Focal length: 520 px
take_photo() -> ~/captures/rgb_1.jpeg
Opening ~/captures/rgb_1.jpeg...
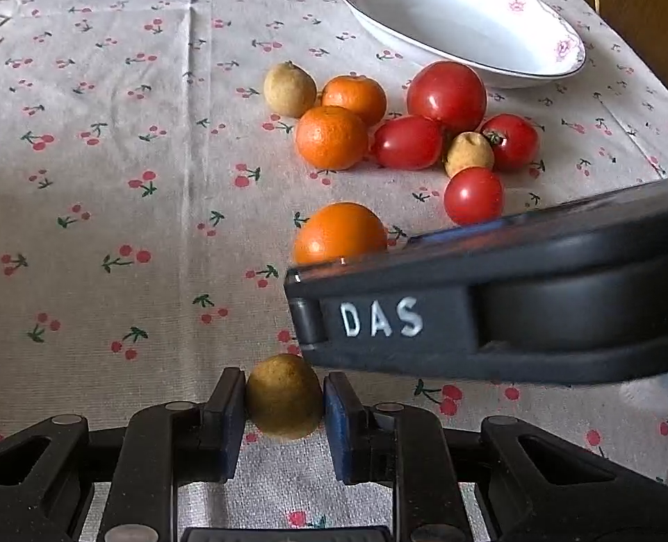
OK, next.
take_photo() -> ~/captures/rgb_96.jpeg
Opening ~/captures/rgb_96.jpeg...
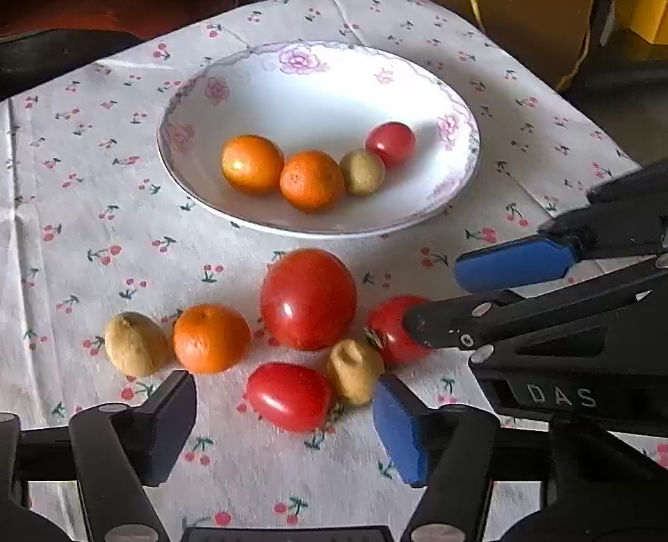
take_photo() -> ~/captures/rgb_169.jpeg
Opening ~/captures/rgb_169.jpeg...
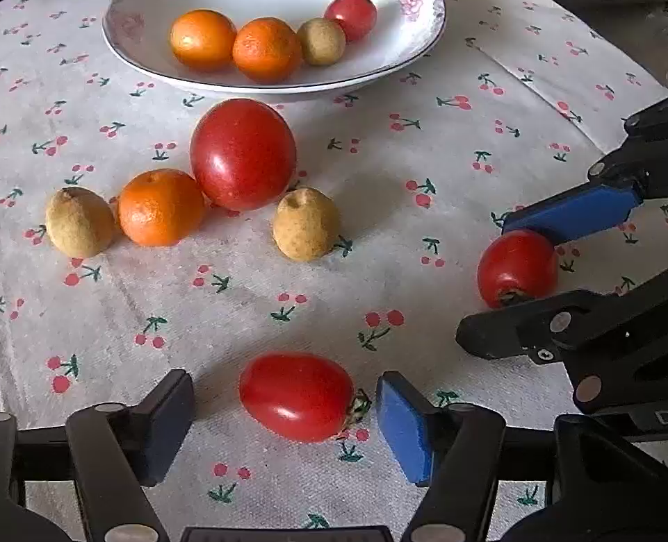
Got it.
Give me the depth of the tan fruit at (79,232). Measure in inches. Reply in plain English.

That's 6.7 inches.

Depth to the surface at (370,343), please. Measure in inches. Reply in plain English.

Approximately 7.0 inches.

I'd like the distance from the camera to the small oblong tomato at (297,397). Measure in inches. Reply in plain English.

Depth: 5.4 inches.

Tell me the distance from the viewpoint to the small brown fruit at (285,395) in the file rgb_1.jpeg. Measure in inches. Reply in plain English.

Somewhere near 5.4 inches.

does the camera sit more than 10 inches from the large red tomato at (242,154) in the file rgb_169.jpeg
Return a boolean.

false

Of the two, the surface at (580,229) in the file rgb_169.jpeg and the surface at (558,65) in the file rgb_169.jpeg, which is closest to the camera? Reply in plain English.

The surface at (580,229) in the file rgb_169.jpeg is closer to the camera.

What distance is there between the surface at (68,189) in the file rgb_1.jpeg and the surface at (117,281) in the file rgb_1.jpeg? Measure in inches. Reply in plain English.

That's roughly 2.2 inches.

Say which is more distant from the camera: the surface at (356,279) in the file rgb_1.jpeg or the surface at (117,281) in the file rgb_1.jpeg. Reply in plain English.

The surface at (117,281) in the file rgb_1.jpeg is deeper.

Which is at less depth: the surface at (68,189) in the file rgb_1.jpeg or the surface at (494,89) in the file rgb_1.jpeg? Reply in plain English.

Pretty sure it's the surface at (68,189) in the file rgb_1.jpeg.

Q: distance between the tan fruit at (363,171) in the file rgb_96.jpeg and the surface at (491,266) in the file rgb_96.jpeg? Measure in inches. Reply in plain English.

They're about 3.7 inches apart.

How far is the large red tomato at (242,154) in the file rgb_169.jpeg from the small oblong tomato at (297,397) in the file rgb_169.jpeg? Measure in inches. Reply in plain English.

It comes to 3.5 inches.

